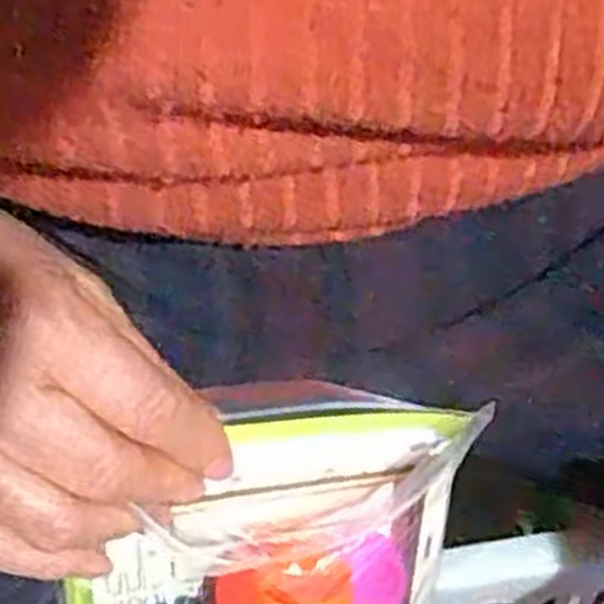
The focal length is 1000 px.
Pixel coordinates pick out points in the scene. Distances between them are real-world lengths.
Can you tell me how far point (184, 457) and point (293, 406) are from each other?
4.1 cm

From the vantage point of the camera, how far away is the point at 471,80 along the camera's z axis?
0.225 meters

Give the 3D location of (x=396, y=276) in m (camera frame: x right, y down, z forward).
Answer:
(0.031, -0.008, 0.326)

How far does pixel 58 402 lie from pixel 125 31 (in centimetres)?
10.5

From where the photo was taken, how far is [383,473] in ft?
1.147

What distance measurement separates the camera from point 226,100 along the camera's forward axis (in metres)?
0.224

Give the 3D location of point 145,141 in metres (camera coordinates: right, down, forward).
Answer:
(-0.036, -0.036, 0.243)

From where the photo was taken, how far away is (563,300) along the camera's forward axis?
0.343 m

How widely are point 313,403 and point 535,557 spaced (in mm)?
137

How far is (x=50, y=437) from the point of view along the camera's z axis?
273 mm

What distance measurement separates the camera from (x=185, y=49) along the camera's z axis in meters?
0.217

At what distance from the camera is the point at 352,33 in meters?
0.217

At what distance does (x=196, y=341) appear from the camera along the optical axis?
32.3 cm

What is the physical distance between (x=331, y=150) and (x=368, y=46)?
0.119ft

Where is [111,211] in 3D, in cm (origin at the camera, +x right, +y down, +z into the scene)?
(-5.1, -2.3, 27.9)

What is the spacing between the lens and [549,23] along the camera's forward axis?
214 mm
